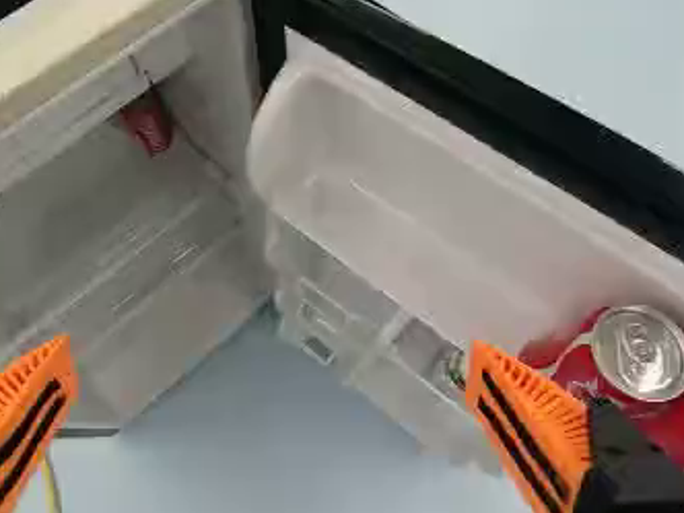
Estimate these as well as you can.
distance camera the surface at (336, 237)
Approximately 41.6 centimeters.
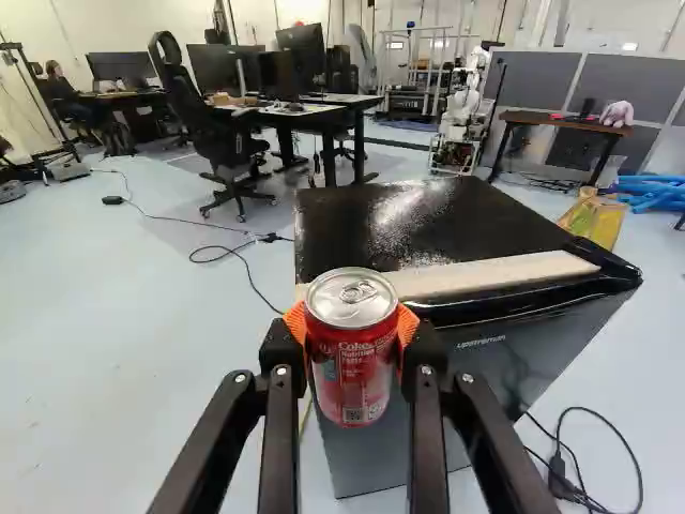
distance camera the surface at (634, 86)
Approximately 225.2 centimeters.
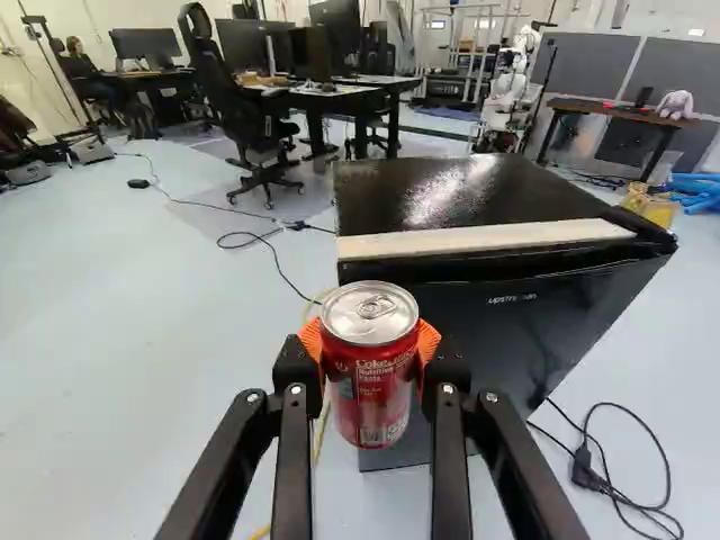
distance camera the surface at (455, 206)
Approximately 45.0 centimeters.
